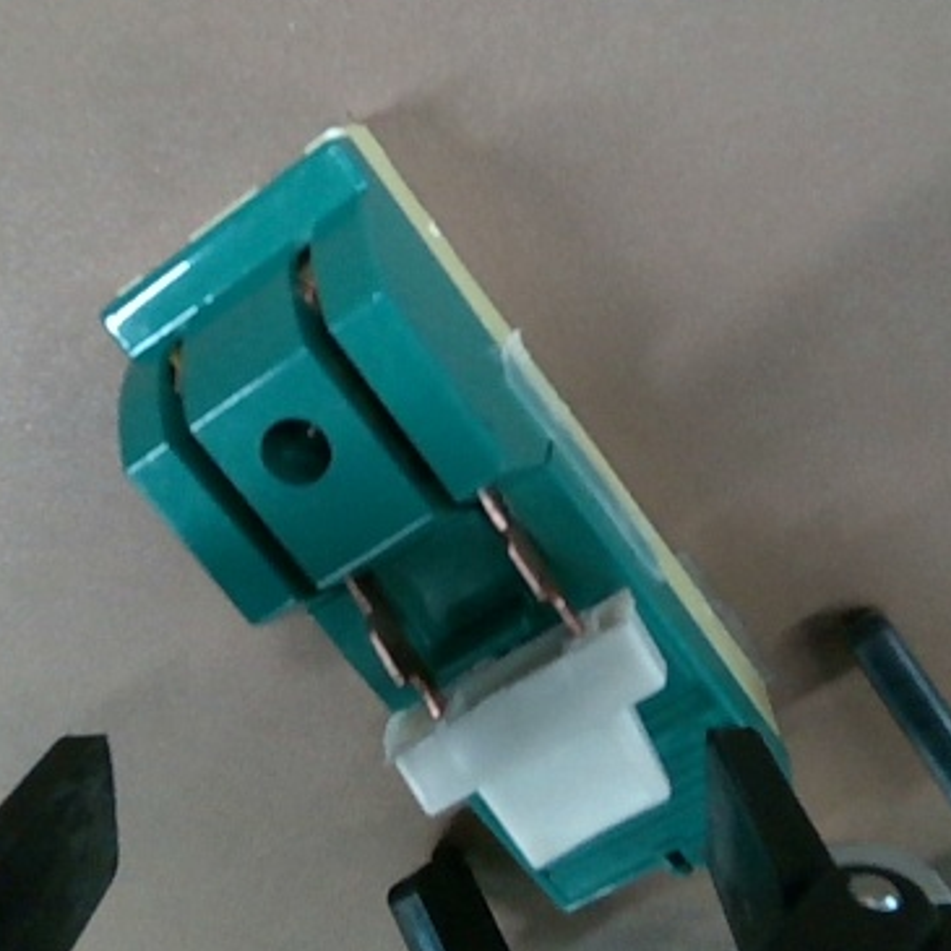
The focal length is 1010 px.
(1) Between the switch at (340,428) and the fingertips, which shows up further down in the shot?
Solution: The fingertips.
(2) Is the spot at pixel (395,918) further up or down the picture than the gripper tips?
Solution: Down.
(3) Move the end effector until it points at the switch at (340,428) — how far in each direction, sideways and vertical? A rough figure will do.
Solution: Left: 6 mm and up: 59 mm.
